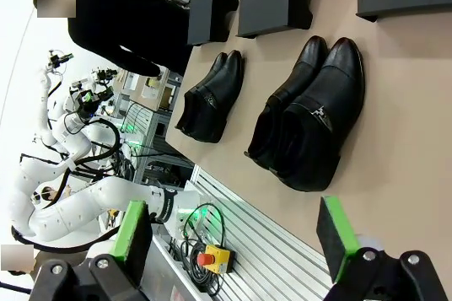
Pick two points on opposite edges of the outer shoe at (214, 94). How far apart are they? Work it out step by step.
True size: about 26.8 cm
Edge pixels: (196, 139), (233, 50)
Apparent size = sqrt((233 - 196)^2 + (139 - 50)^2) = 96 px
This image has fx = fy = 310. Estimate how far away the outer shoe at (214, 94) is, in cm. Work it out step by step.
Distance from the camera = focal length * true size / apparent size = 310 * 26.8 / 96 = 86.5 cm
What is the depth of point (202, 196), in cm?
112.3
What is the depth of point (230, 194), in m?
0.982
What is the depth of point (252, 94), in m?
0.769
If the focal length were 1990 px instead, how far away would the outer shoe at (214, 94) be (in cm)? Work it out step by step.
Distance from the camera = focal length * true size / apparent size = 1990 * 26.8 / 96 = 555.5 cm
